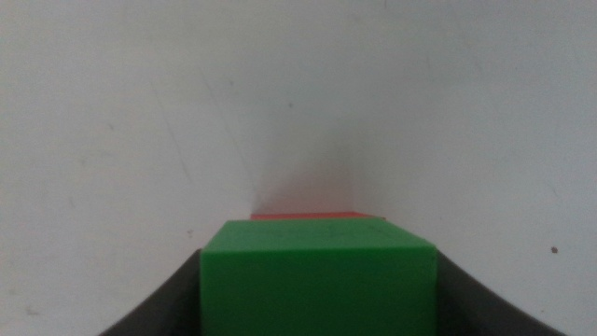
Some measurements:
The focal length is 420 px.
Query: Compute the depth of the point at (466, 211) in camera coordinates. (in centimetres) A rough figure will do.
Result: 20 centimetres
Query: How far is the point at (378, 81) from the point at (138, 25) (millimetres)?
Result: 113 millimetres
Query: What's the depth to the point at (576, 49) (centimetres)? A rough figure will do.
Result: 21 centimetres
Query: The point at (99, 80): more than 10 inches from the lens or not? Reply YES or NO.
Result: NO
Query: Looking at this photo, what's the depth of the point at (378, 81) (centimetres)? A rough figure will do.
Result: 20 centimetres
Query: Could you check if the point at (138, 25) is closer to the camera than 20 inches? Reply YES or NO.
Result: YES
